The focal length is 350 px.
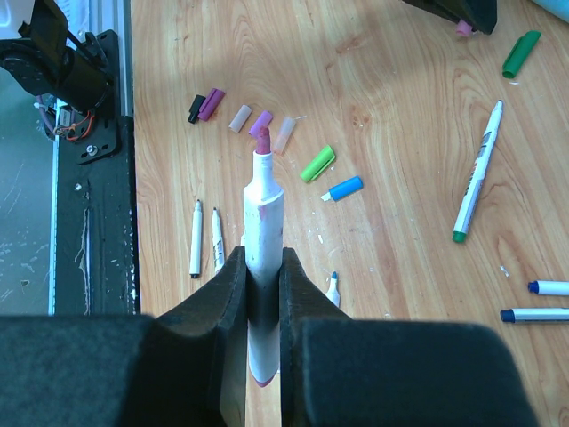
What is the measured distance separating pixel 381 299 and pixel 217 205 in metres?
0.193

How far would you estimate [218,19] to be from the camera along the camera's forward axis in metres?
0.441

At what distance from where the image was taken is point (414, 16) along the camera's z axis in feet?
1.146

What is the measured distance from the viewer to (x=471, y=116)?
0.308 m

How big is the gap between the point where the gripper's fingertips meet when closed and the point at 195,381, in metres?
0.098

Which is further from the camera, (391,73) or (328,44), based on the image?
(328,44)

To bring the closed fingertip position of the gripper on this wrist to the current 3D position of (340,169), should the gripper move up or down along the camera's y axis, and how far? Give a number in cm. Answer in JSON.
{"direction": "up", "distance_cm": 6.0}

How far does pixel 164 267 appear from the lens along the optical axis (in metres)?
0.380

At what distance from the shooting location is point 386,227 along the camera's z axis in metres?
0.311

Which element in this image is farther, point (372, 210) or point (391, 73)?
point (391, 73)

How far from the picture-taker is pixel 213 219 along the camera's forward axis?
36.5 centimetres

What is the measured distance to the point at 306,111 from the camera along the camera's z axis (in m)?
0.366

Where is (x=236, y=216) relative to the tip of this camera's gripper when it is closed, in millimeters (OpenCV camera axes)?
(-41, -14, 215)

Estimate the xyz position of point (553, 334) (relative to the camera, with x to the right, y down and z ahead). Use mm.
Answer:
(200, 90, 252)

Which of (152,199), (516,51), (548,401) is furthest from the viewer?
(152,199)

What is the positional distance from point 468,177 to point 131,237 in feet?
1.183

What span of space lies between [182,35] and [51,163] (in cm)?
25.5

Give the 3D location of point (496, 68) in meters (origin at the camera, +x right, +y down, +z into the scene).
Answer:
(0.194, -0.130, 0.310)

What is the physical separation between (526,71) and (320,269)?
0.829ft

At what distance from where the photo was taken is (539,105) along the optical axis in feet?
0.955

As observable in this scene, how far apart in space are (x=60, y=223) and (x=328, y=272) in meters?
0.356

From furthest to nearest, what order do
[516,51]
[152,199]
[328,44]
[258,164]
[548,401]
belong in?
[152,199], [328,44], [516,51], [548,401], [258,164]

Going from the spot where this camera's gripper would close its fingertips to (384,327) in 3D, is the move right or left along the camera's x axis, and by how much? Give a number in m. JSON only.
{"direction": "right", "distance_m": 0.016}

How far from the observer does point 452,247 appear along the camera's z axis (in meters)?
0.288

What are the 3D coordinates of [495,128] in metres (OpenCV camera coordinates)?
(0.182, -0.070, 0.291)

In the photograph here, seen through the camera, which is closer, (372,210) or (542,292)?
(542,292)

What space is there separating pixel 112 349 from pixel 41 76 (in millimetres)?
453
